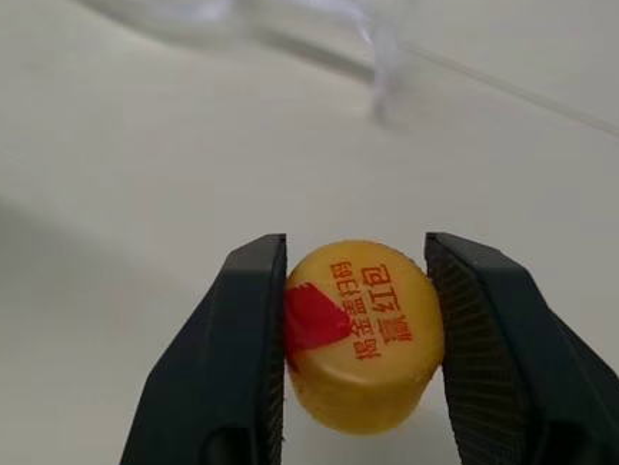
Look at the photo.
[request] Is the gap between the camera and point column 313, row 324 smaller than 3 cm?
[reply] no
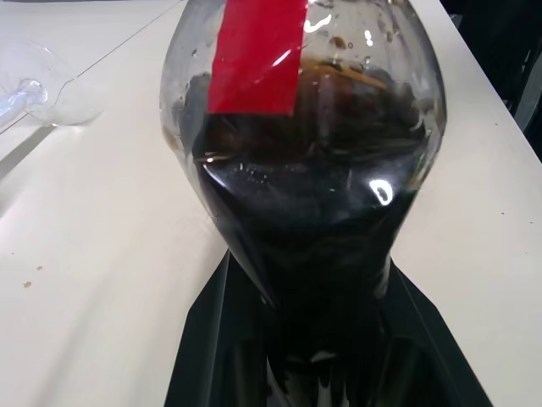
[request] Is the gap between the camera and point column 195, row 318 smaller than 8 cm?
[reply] yes
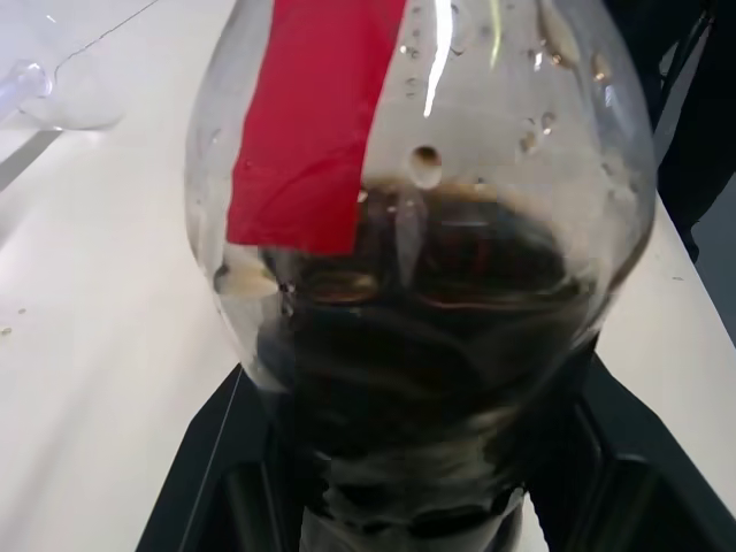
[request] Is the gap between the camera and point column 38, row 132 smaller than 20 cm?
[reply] no
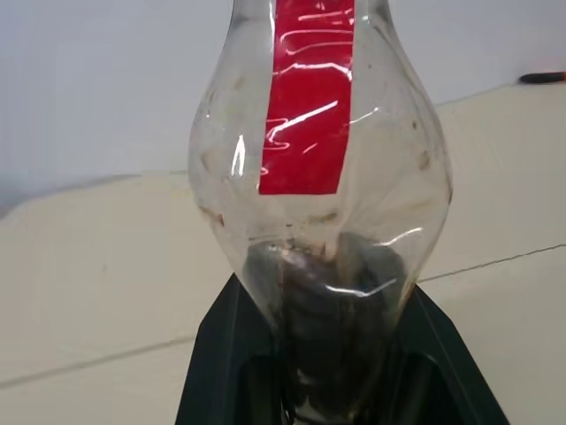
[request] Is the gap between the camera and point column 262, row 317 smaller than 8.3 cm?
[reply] yes
